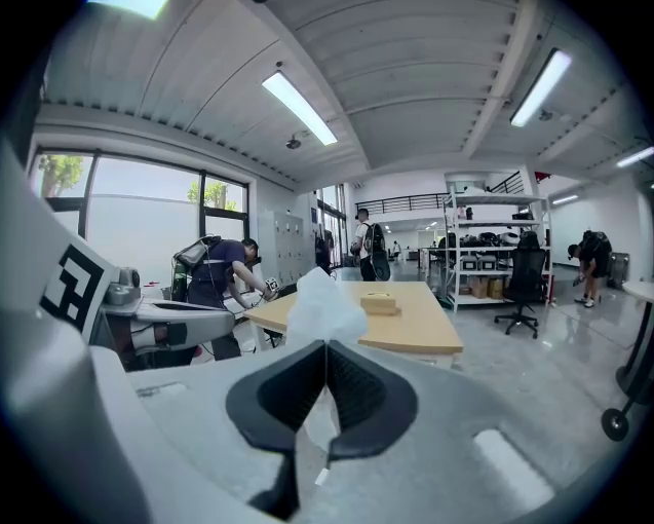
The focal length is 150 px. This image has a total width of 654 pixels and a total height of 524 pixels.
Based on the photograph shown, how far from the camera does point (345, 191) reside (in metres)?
5.163

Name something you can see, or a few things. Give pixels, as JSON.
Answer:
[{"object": "tissue", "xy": [320, 302]}]

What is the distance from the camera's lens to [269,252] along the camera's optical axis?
2.537 m

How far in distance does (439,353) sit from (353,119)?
8.335ft

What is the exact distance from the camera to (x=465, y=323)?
1589mm

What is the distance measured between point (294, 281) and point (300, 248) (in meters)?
0.663

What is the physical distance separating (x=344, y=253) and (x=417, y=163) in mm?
3732

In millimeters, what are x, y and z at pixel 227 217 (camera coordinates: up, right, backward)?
(780, -1734, -2394)

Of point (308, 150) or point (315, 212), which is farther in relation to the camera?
point (315, 212)

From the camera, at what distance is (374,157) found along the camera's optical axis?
8.433ft

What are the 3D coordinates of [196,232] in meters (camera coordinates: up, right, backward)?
(0.448, -1.980, -1.945)

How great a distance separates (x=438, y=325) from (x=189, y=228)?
291.0cm

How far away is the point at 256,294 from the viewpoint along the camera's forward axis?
273.3 cm

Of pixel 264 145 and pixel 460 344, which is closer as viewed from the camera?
pixel 460 344

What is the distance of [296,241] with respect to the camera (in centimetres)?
295.2

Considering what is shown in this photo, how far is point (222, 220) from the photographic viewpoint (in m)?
2.325

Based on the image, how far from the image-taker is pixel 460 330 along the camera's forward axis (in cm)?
148.4

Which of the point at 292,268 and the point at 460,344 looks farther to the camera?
the point at 292,268
